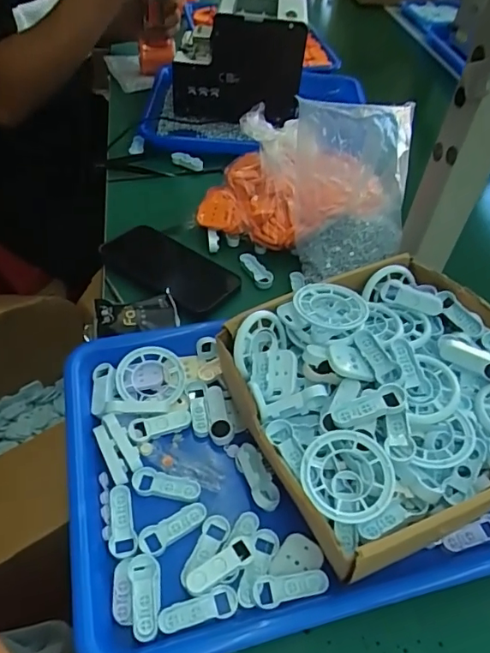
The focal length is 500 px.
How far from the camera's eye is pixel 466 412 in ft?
1.15

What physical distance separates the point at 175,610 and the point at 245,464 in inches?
4.13

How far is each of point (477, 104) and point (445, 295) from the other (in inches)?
5.67

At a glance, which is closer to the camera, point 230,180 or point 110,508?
point 110,508

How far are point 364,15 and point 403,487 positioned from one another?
118.4 centimetres

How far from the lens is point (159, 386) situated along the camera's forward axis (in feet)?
1.41

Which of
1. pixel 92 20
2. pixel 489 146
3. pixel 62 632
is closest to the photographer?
pixel 489 146

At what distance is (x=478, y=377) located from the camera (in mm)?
370

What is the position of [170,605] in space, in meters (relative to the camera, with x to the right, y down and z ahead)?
(-0.048, 0.178, 0.323)

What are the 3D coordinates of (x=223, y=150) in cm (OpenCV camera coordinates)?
(-2.8, -22.5, 64.4)

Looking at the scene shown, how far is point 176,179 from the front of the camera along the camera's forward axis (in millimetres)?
656

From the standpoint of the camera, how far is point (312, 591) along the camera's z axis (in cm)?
32.9

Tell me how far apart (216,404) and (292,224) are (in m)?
0.21

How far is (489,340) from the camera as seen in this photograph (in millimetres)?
390

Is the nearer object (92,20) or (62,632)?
(62,632)

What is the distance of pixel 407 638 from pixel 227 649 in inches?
4.69

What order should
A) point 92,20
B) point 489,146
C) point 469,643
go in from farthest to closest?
point 92,20 → point 489,146 → point 469,643

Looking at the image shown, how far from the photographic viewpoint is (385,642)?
1.060 ft

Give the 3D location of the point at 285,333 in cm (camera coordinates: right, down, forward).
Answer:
(3.2, 0.6, 39.9)

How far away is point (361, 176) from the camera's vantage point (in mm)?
527

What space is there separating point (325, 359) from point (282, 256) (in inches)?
8.48

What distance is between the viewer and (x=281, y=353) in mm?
376

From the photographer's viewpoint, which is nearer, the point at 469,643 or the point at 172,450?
the point at 469,643
